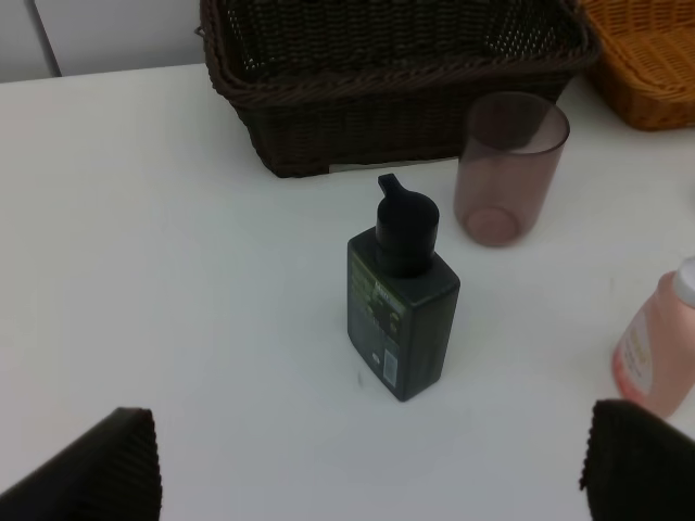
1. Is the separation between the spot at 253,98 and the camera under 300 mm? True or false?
false
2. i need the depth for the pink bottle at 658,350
371 mm
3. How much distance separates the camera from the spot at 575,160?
561 mm
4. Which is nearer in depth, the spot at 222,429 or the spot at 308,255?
the spot at 222,429
